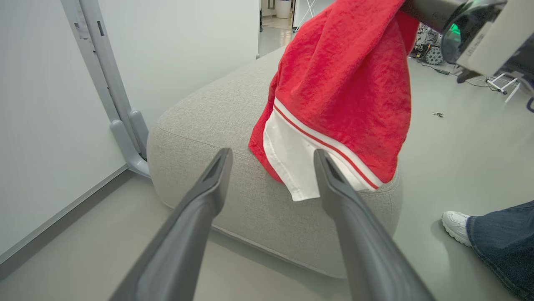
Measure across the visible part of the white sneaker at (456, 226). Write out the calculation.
Actual span ≈ 9.2 cm
Edges: (455, 211), (457, 240)
Span in pixels = √((457 - 455)² + (240 - 211)²) = 29 px
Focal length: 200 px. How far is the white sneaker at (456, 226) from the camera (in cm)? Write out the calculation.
Distance from the camera = focal length × actual span / span in pixels = 200 × 9.2 / 29 = 63.4 cm
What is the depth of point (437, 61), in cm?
253.6
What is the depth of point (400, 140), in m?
0.189
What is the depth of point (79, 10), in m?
0.458
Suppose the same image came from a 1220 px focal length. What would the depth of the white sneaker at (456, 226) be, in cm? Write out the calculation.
Distance from the camera = focal length × actual span / span in pixels = 1220 × 9.2 / 29 = 387.0 cm
